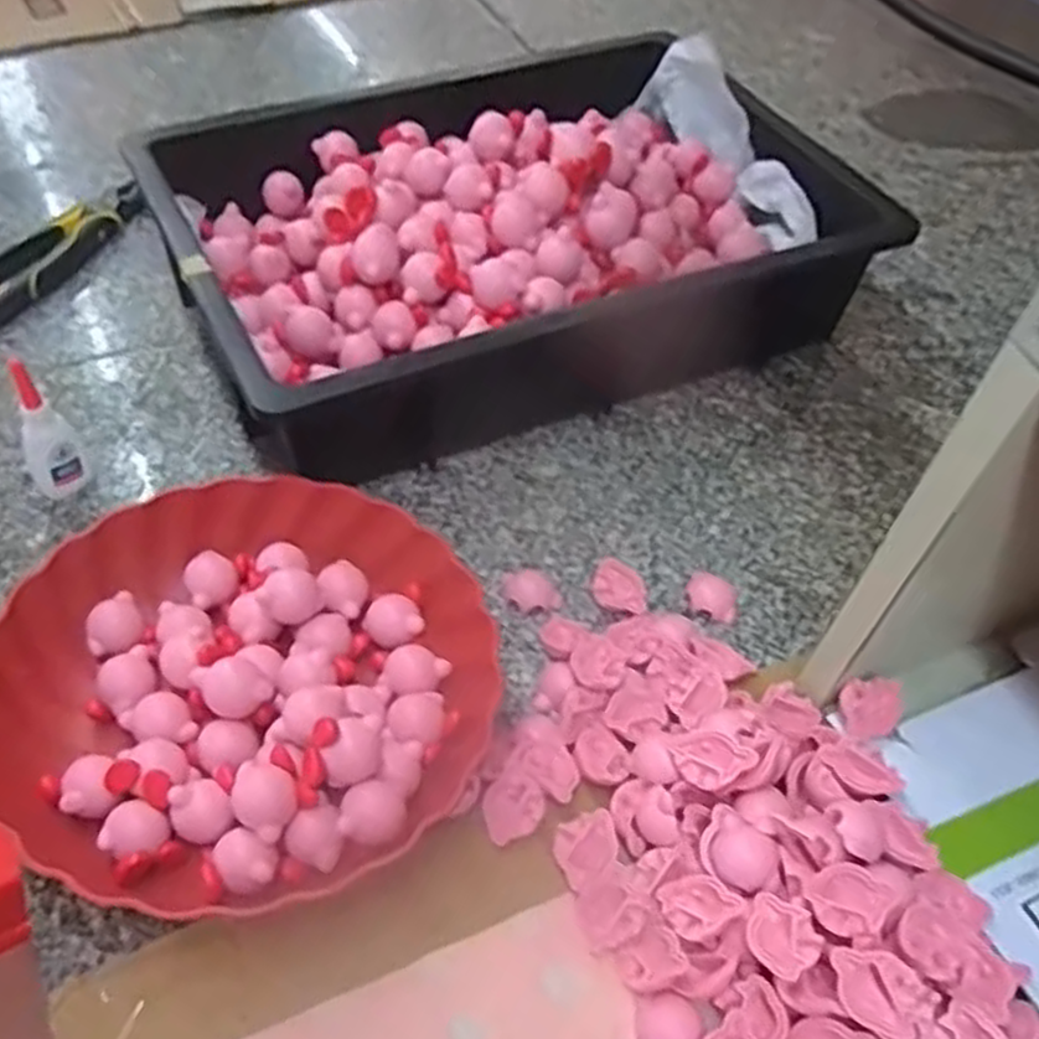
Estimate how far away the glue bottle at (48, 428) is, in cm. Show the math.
Edge pixels: (16, 358), (53, 500)
True size ≈ 8.6 cm
Size in pixels = √((53 - 16)² + (500 - 358)²) = 147 px
Focal length ≈ 920 px
Depth = focal length · true size / size in pixels = 920 · 8.6 / 147 = 53.8 cm
